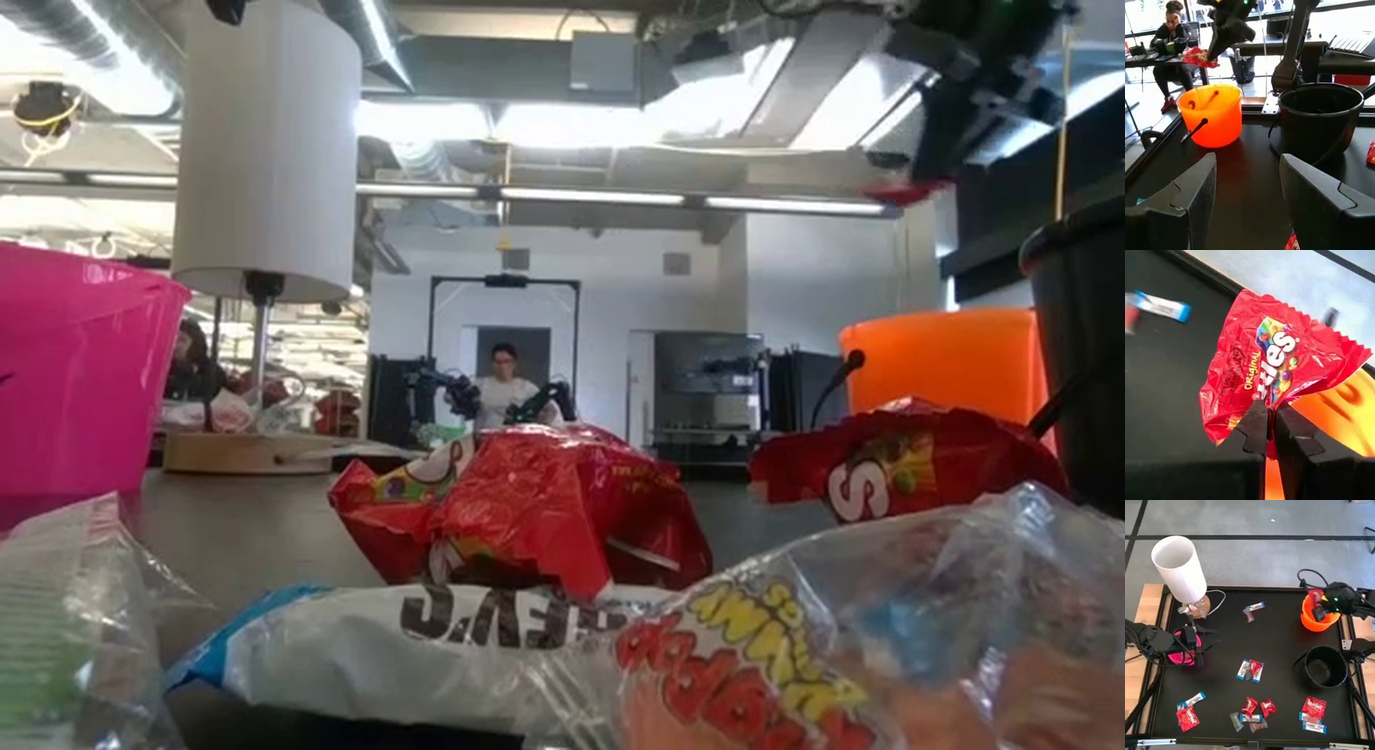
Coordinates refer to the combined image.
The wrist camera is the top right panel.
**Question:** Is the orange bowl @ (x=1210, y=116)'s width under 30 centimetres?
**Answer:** yes

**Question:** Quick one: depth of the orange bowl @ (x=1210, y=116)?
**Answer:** About 54.6 centimetres.

